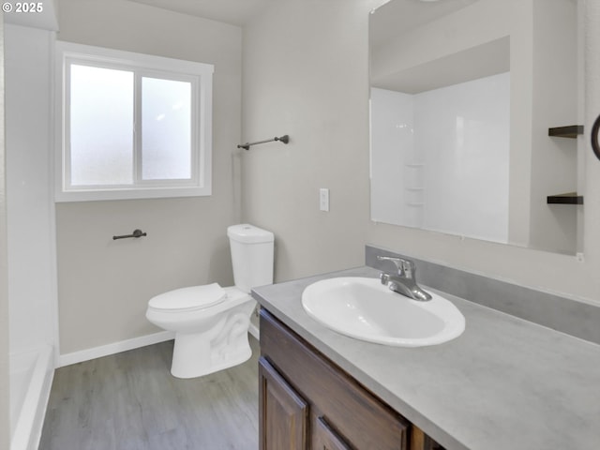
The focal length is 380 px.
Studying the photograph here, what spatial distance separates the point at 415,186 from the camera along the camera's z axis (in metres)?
1.43

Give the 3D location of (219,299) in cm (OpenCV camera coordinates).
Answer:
(-49, 46, 231)

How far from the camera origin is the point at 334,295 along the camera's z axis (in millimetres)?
1296

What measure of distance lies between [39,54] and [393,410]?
2643mm

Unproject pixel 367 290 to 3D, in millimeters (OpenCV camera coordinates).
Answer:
(236, 226, 1307)

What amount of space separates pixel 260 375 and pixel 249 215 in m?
1.72

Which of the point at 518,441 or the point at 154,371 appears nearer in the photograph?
the point at 518,441

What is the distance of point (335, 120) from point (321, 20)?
20.9 inches

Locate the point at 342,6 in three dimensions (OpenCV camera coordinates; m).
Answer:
(0.20, -1.01, 1.74)

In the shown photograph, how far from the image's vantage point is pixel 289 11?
2201 mm

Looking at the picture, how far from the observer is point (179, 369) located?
91.0 inches

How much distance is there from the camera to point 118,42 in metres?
2.46

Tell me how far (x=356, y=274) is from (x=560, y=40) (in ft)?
3.14

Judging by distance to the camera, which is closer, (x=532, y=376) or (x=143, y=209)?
(x=532, y=376)

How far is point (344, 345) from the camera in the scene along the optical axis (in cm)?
89

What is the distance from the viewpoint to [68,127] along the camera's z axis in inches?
94.0

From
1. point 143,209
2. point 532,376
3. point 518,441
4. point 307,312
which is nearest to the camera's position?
point 518,441

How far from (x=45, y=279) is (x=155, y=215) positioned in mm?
770

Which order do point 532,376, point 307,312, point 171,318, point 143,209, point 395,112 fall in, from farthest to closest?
point 143,209
point 171,318
point 395,112
point 307,312
point 532,376

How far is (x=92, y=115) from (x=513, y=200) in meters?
2.53

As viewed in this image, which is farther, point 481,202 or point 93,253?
point 93,253

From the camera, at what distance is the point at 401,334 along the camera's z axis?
1.16 m

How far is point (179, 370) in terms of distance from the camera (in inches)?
91.0
